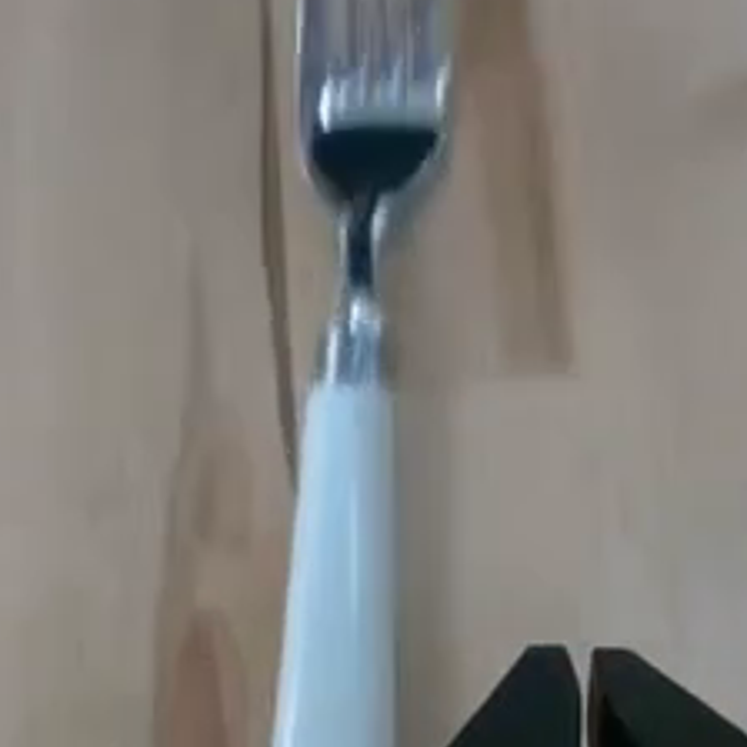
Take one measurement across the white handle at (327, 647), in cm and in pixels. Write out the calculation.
Physical size ≈ 1.5 cm
Edge pixels: (285, 643), (395, 654)
Size in the image = √((395 - 285)² + (654 - 643)²) = 111 px
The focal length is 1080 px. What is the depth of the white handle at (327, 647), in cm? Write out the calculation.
Distance from the camera = focal length × physical size / size in the image = 1080 × 1.5 / 111 = 14.6 cm
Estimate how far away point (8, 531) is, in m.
0.163
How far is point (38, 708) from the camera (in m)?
0.157
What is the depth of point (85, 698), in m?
0.157
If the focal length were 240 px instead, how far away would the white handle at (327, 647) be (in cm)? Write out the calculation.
Distance from the camera = focal length × physical size / size in the image = 240 × 1.5 / 111 = 3.2 cm
